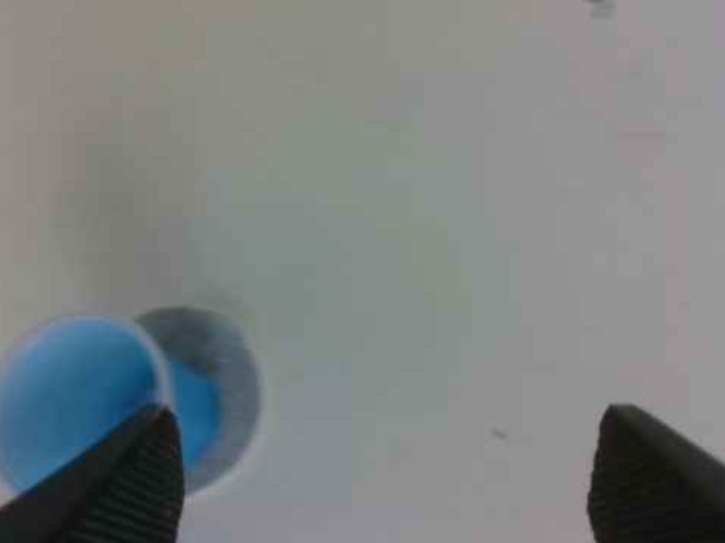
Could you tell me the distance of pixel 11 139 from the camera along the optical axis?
0.369 metres

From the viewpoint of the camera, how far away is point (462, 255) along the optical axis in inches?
12.97

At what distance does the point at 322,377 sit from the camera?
0.325 metres

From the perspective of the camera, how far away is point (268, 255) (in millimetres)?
342

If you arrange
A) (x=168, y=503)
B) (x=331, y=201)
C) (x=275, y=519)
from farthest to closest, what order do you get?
(x=331, y=201)
(x=275, y=519)
(x=168, y=503)

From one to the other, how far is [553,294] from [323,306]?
0.356 feet

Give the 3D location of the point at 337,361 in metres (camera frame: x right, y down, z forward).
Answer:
(-0.012, 0.043, 0.326)

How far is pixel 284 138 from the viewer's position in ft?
1.165

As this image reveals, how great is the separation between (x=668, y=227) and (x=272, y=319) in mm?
190

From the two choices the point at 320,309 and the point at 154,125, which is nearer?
the point at 320,309

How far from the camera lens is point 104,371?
0.297 m

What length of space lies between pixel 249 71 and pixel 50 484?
308mm

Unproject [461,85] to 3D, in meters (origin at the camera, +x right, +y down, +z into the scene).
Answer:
(0.051, -0.096, 0.352)

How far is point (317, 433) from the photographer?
31.9 cm

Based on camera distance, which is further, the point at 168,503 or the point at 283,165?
the point at 283,165

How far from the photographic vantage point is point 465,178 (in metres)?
0.339

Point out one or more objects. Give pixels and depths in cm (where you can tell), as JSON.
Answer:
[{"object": "mat", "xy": [240, 395], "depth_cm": 32.3}, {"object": "cup", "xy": [73, 400]}]

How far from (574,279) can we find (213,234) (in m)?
0.177
